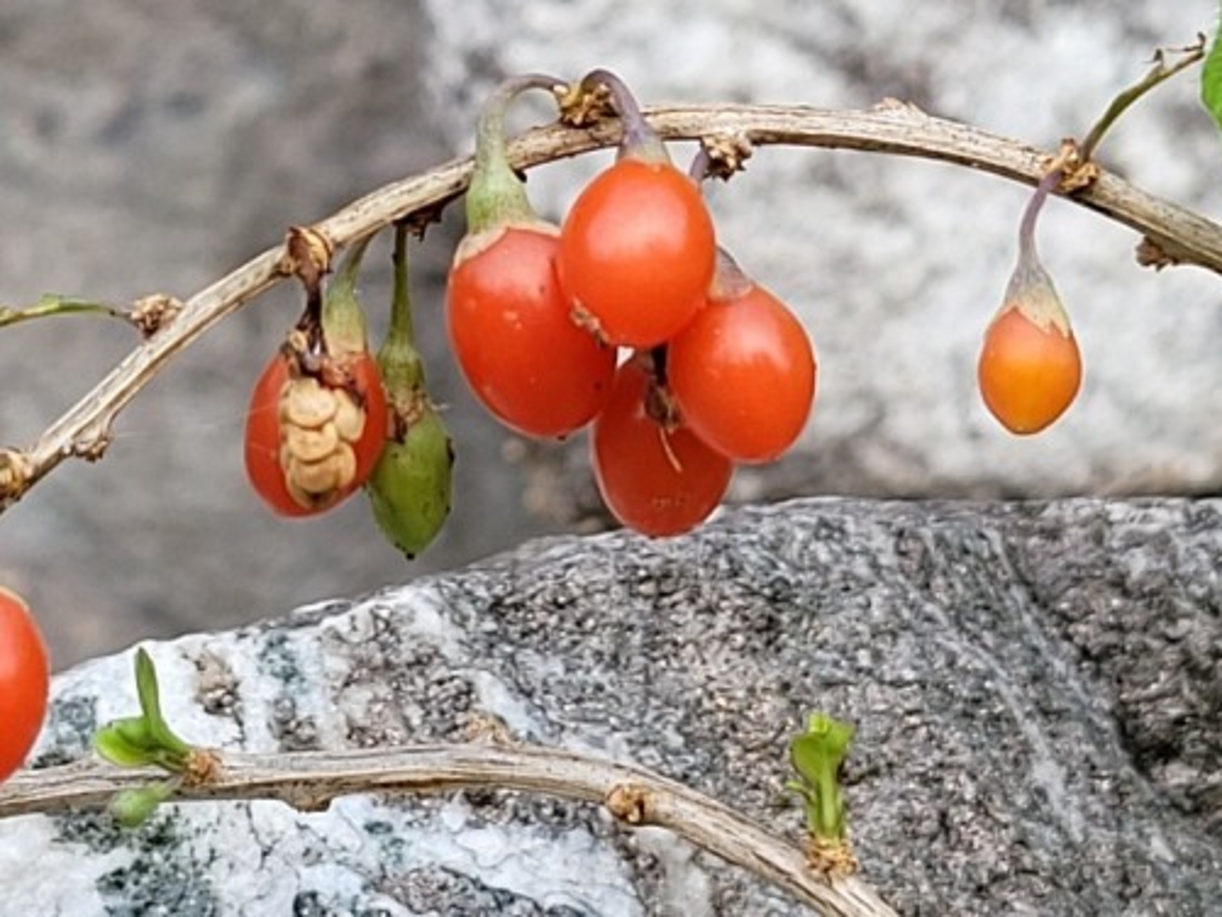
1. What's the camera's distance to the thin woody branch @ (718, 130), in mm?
234 mm or so.
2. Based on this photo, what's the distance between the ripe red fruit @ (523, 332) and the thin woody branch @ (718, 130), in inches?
Approximately 0.9 in.
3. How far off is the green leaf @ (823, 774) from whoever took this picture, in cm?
23.9 cm.
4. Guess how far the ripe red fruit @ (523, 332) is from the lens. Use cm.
The camera is 22.3 cm from the ripe red fruit @ (523, 332).
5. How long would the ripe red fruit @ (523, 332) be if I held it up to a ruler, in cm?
1.4 cm or so.
